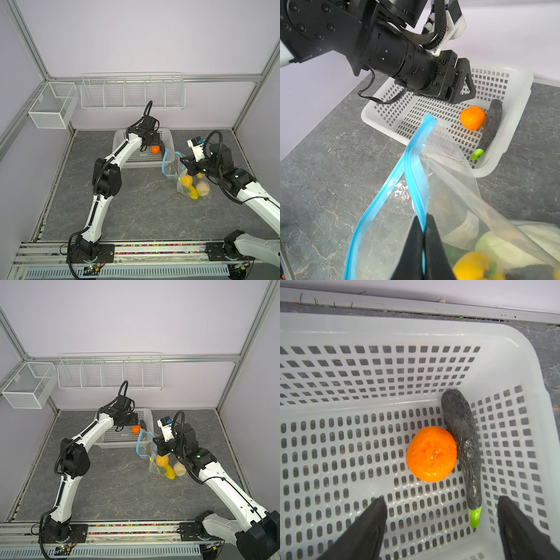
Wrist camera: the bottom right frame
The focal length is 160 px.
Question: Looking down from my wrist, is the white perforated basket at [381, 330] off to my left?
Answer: Yep.

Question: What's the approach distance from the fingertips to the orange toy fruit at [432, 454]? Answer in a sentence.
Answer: Along where the gripper points, the separation between its tips and the orange toy fruit at [432, 454] is 2.9 inches.

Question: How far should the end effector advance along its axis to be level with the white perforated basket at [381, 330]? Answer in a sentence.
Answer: The forward offset of the white perforated basket at [381, 330] from the gripper's fingertips along the tool axis is 2.8 inches.

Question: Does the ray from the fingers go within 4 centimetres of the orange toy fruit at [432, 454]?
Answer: Yep.

